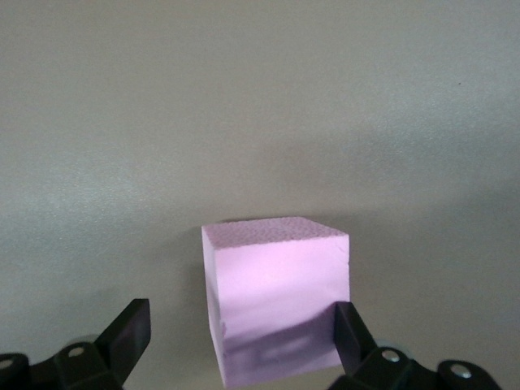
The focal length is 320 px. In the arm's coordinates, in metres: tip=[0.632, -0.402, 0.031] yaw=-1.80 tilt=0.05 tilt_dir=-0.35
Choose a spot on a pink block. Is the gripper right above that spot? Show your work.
Pink block: at (276, 296)
Where the gripper would land: (242, 317)
Gap right in the picture ≈ 0.017 m
Gap up in the picture ≈ 0.020 m
Picture right, in the arm's axes = (cos(yaw), sin(yaw)) = (cos(-1.80), sin(-1.80)) = (-0.227, -0.974)
Picture up, in the arm's axes = (-sin(yaw), cos(yaw)) = (0.974, -0.227)
Move = gap right × picture right + gap up × picture up = 0.017 × (-0.227, -0.974) + 0.020 × (0.974, -0.227) = (0.016, -0.021) m
Goal = tip + move = (0.632, -0.402) + (0.016, -0.021) = (0.648, -0.423) m
Distance to move = √(0.016² + (-0.021)²) = 0.026 m
Lined up (within 0.02 m)? 0.026 ≥ 0.02, so no
